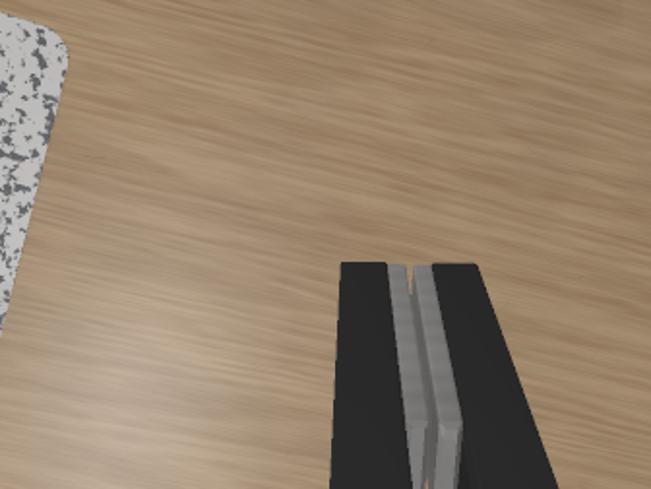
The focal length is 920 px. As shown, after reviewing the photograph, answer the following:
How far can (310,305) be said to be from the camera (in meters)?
0.324

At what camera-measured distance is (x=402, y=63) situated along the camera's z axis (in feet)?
0.923

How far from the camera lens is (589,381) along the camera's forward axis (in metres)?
0.343

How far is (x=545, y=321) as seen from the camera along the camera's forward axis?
33.0 cm

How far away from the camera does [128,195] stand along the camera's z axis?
0.302m

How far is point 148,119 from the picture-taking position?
0.947ft

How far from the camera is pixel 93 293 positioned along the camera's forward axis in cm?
32.0

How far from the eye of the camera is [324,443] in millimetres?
354
